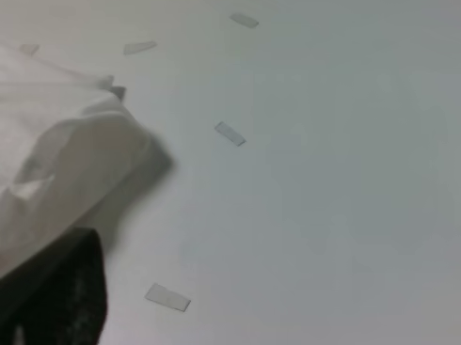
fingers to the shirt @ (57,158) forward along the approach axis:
0.22 m
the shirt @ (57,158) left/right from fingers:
Left 0.15 m
